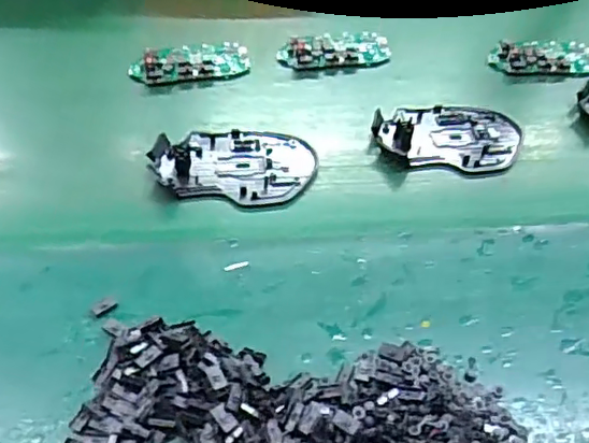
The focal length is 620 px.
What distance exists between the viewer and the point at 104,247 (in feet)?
1.277

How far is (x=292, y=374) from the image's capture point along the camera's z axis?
0.334 m

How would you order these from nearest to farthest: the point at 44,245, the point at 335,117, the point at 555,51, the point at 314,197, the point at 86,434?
the point at 86,434 → the point at 44,245 → the point at 314,197 → the point at 335,117 → the point at 555,51

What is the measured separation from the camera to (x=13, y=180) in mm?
429

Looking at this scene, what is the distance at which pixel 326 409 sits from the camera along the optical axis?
0.315m

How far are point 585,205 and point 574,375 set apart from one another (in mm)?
134

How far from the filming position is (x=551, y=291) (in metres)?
0.380

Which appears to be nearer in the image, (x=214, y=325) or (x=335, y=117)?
(x=214, y=325)

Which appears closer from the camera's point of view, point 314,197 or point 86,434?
point 86,434

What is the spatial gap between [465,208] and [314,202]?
4.10 inches

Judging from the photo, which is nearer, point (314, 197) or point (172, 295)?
point (172, 295)

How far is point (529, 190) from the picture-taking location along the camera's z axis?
44.0cm

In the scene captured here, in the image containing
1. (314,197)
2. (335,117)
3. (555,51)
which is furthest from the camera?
(555,51)

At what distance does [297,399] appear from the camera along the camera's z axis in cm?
31.7

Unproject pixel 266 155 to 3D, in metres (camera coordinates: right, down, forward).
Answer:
(-0.021, -0.049, 0.453)

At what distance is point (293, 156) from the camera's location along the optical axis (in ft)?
1.491

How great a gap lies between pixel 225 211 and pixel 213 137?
72 millimetres

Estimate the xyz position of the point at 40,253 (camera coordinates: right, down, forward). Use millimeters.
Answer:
(-159, 20, 385)

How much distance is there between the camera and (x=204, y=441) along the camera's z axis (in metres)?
0.305

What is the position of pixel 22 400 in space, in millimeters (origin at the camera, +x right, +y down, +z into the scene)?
(-141, 92, 319)

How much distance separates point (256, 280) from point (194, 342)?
0.196 ft

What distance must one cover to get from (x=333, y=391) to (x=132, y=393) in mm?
104

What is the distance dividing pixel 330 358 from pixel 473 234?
0.134m
